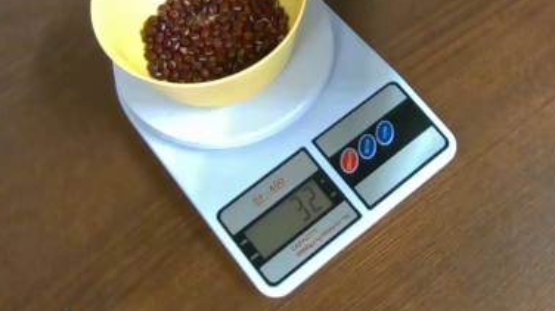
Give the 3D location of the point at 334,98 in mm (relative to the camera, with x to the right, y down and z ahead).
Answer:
(37, -36, 306)

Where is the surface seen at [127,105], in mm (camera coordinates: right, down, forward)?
(-94, -31, 315)

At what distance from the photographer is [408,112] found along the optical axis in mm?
300

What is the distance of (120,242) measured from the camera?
1.021 feet

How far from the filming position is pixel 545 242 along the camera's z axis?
0.277 metres

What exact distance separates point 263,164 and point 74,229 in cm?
13.2

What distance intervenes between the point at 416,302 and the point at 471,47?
7.25 inches

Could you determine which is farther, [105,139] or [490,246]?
[105,139]

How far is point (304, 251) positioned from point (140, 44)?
16.2cm

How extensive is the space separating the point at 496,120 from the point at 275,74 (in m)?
0.153

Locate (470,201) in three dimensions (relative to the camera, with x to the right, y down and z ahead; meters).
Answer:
(0.122, 0.029, 0.293)

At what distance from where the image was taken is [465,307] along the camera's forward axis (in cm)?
26.8

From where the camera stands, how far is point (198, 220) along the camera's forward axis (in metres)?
0.310

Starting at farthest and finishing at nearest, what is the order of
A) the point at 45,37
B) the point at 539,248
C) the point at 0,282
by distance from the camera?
the point at 45,37 > the point at 0,282 > the point at 539,248

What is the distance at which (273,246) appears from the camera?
27.9 centimetres

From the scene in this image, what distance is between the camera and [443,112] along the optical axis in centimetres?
31.9

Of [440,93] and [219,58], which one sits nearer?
[219,58]

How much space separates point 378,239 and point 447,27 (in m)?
0.167

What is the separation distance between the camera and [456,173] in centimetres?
30.1

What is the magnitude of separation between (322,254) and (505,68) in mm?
185

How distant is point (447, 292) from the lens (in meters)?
0.273

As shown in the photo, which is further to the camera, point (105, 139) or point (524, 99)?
point (105, 139)

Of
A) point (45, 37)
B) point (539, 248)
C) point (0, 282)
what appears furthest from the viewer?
point (45, 37)
